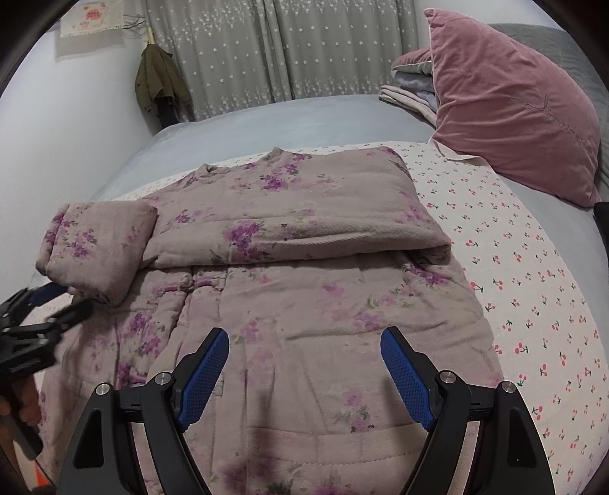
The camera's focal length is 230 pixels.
| closer to camera (the point at [502, 230] vs the point at [268, 426]) | the point at [268, 426] |
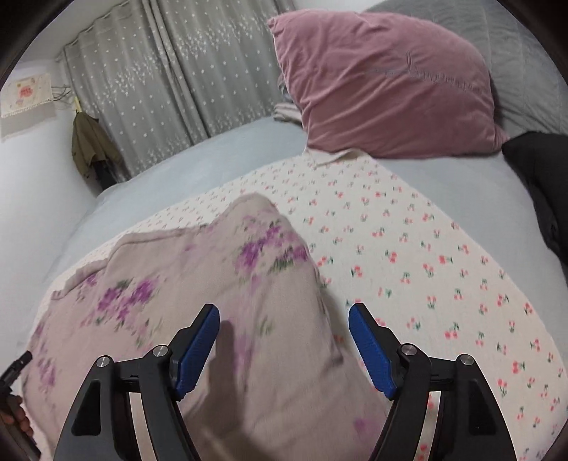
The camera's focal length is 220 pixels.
| closer to camera (the point at [168, 90] vs the point at [450, 154]) | the point at [450, 154] |
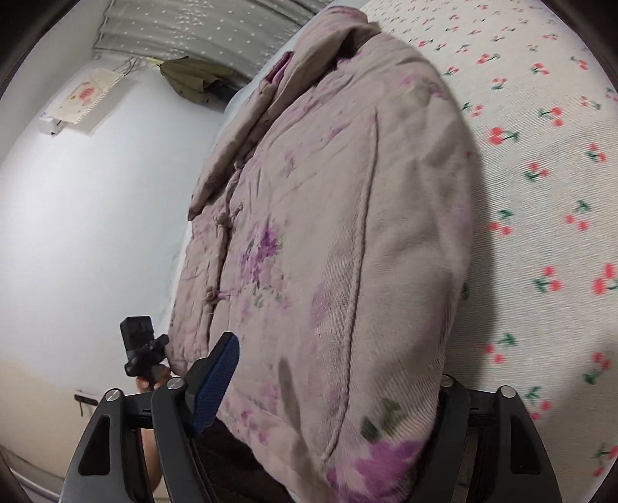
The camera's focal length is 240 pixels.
| closer to camera (the point at [301, 173] vs the point at [182, 431]) | the point at [182, 431] |
